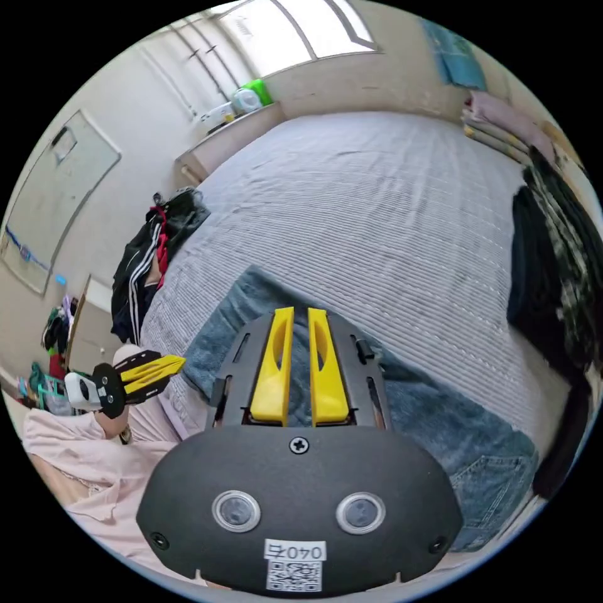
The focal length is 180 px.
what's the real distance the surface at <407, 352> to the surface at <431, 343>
0.044 m
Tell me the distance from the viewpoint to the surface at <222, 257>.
0.456 m
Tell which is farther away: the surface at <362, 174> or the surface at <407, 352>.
the surface at <362, 174>
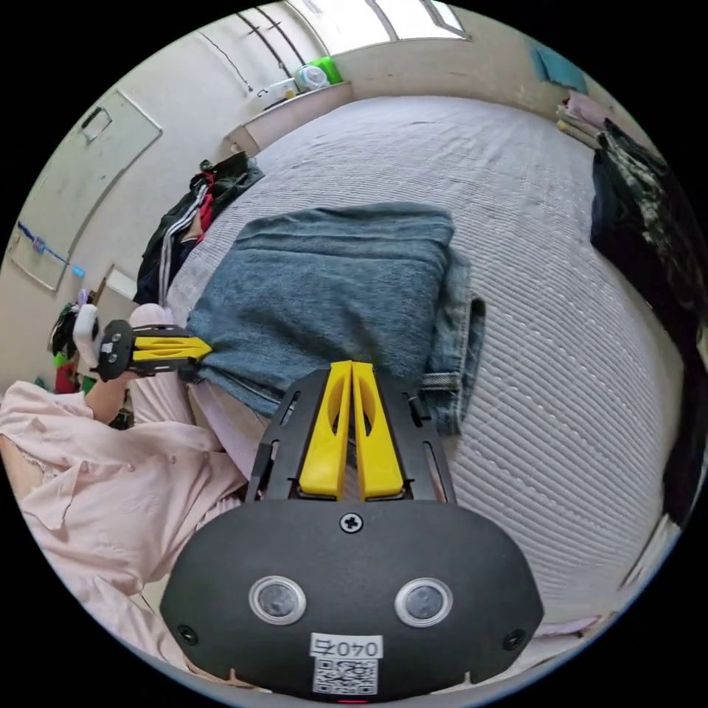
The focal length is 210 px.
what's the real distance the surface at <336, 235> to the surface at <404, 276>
0.119 m
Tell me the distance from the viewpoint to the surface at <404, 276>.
0.170 m
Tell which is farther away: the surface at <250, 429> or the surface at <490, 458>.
the surface at <250, 429>
